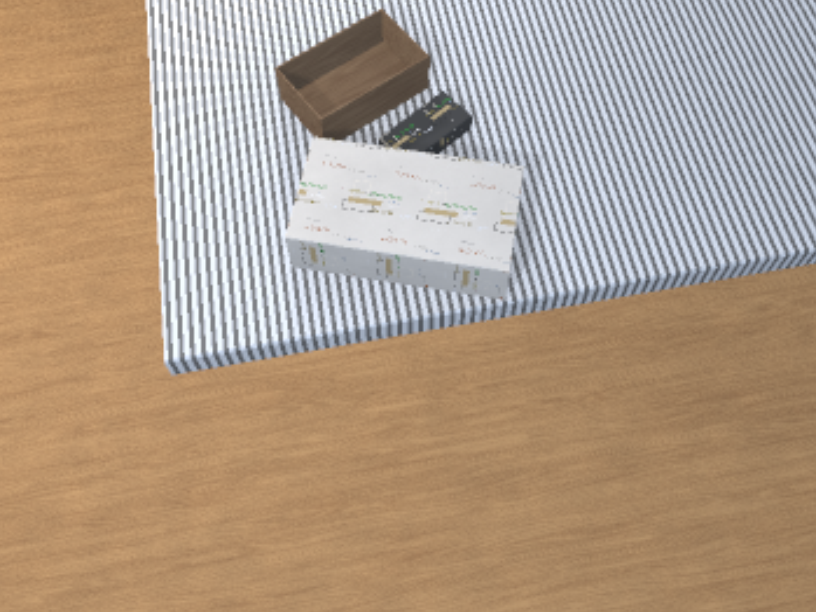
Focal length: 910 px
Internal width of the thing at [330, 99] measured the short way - 72 millimeters
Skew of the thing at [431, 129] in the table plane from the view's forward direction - 49°
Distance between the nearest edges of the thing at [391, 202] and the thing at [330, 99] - 22 millimeters
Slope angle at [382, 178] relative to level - 0°
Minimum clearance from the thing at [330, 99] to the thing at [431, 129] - 24 millimeters
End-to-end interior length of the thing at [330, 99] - 118 millimeters
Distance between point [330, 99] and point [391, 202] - 168 millimeters
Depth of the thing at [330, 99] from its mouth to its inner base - 45 millimeters
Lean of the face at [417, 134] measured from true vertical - 90°
